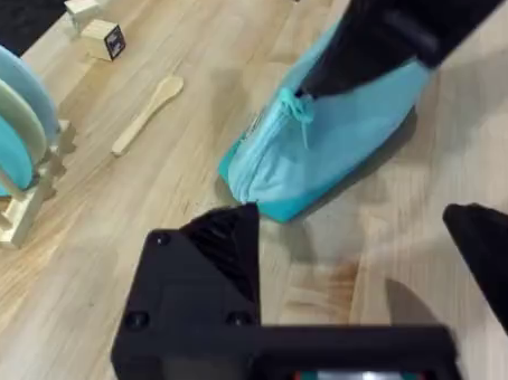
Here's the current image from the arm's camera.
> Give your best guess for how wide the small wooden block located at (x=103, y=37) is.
The estimated width of the small wooden block located at (x=103, y=37) is 4.0 centimetres.
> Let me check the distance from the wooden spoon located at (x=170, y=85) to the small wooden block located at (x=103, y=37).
The wooden spoon located at (x=170, y=85) and the small wooden block located at (x=103, y=37) are 8.9 centimetres apart.
